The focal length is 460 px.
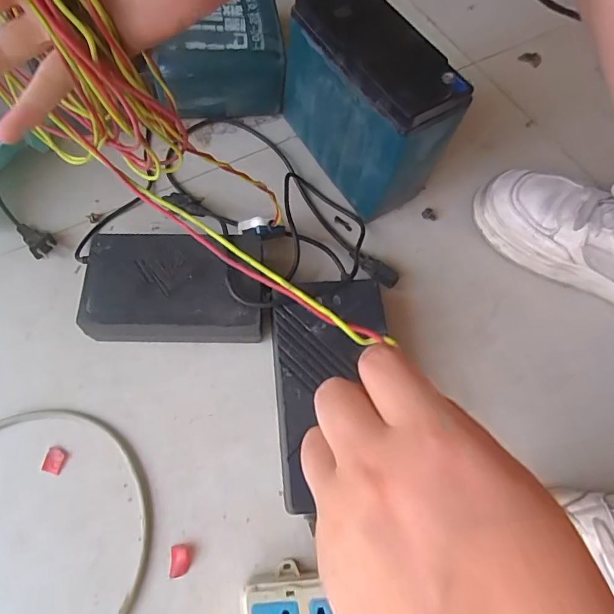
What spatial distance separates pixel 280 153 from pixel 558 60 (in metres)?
0.393

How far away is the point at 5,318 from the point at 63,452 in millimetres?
145

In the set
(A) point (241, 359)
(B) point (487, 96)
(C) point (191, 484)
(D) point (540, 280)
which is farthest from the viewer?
(B) point (487, 96)

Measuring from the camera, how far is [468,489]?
15.3 centimetres

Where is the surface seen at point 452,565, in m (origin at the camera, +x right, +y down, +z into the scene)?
(0.039, 0.070, 0.148)

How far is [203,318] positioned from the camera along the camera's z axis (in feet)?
1.330

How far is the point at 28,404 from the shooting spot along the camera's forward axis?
413 millimetres

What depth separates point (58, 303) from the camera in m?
0.446

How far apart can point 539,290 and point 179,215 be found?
0.407 m

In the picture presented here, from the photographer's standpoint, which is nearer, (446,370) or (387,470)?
(387,470)

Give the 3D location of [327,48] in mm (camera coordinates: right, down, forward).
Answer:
(18, -234, 389)

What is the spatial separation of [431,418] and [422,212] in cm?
39.3

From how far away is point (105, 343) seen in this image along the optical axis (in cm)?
43.9

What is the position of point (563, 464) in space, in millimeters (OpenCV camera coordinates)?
(213, 126, 445)

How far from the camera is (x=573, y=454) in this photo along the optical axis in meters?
0.449

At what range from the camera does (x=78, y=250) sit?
45.8cm

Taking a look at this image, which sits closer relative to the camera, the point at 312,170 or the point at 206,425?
the point at 206,425

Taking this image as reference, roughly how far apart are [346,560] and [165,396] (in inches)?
12.19

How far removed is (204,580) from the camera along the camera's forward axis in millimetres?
393

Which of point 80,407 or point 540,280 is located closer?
point 80,407

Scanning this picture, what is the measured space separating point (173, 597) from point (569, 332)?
42.7 centimetres

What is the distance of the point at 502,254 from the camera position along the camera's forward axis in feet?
1.684

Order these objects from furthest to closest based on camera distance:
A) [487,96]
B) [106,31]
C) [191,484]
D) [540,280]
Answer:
[487,96], [540,280], [191,484], [106,31]
